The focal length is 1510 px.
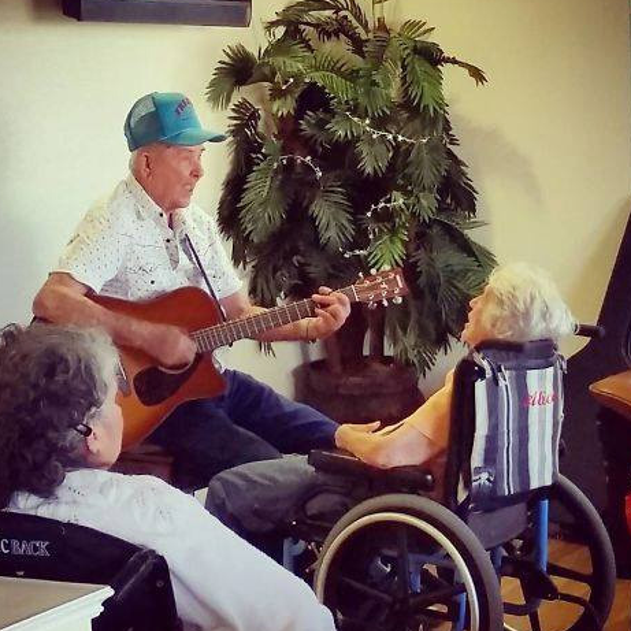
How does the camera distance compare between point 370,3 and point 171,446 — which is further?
point 370,3

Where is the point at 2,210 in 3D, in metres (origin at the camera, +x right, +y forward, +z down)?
(-0.82, 3.97, -0.28)

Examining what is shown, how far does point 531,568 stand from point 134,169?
4.56 feet

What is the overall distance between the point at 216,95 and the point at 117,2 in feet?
2.19

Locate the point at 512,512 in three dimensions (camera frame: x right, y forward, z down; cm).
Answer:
(42, 325, 42)

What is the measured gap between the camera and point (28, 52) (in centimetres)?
403

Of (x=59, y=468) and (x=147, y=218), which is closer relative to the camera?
(x=59, y=468)

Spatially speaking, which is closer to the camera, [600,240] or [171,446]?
[171,446]

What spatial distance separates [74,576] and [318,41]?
3.19 meters

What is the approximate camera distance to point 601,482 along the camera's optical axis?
4.32 metres

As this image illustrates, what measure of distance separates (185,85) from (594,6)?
1.33m

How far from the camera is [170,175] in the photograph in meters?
3.75

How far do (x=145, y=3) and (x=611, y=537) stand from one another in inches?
74.7

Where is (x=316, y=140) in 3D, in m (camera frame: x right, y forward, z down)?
(0.00, 4.67, -0.54)

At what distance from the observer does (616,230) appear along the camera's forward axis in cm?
487

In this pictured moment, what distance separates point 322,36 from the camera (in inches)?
192

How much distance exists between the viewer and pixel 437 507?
3.01m

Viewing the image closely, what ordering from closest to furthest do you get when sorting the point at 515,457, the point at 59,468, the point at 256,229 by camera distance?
the point at 59,468 < the point at 515,457 < the point at 256,229

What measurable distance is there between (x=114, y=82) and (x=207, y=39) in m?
0.47

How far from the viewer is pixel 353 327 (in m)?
4.84

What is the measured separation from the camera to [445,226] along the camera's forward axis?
4.78 m

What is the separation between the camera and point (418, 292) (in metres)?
4.72

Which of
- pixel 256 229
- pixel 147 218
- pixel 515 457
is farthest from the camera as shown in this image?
pixel 256 229
